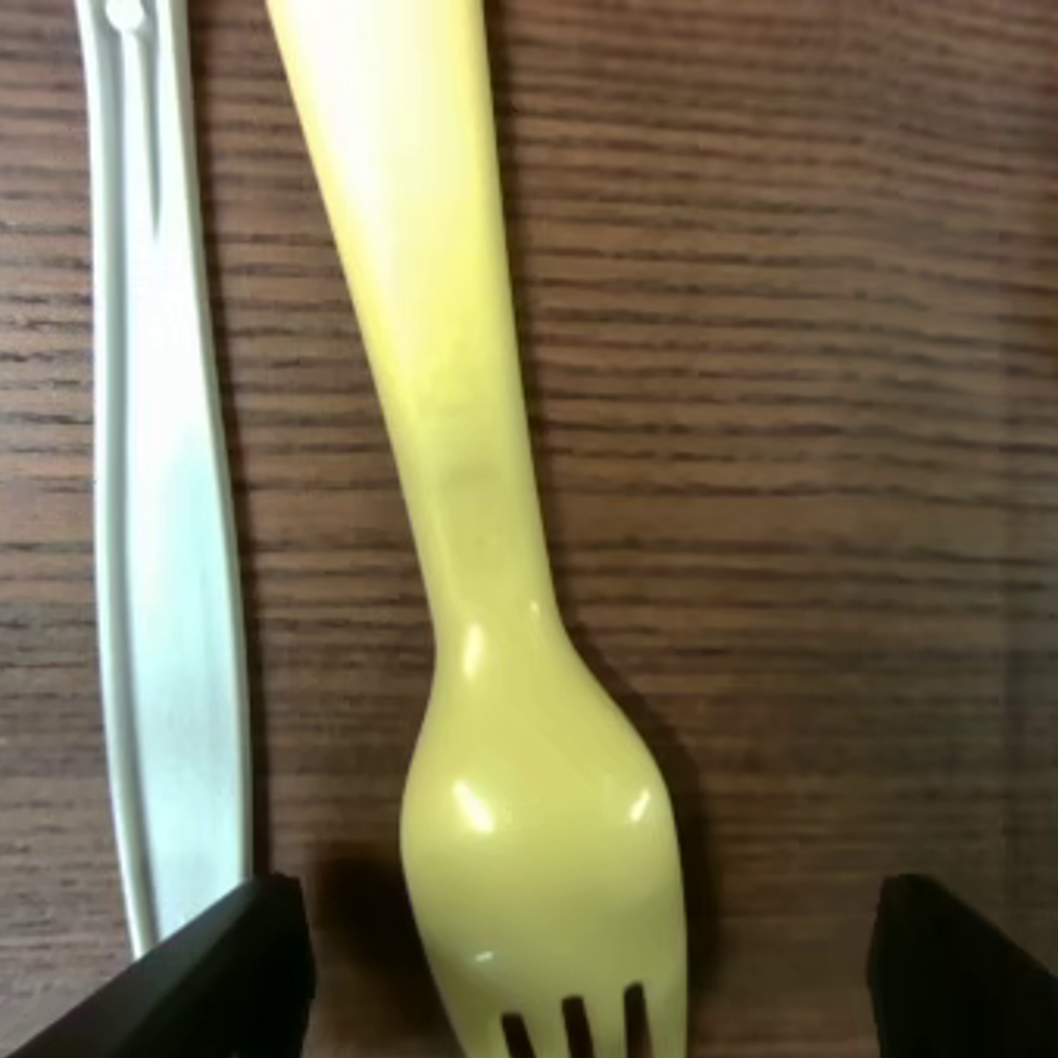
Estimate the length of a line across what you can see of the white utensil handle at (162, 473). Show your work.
Real size ≈ 1.2 cm
Edge pixels: (95, 479), (225, 469)
Apparent size = √((225 − 95)² + (479 − 469)²) = 130 px
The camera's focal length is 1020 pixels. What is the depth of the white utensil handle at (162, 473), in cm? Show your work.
Distance = focal length × real size ÷ apparent size = 1020 × 1.2 ÷ 130 = 9.4 cm
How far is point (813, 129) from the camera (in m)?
0.104
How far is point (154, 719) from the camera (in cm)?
9.8
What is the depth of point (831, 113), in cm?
10.4
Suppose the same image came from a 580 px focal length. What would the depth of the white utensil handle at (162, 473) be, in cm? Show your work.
Distance = focal length × real size ÷ apparent size = 580 × 1.2 ÷ 130 = 5.4 cm
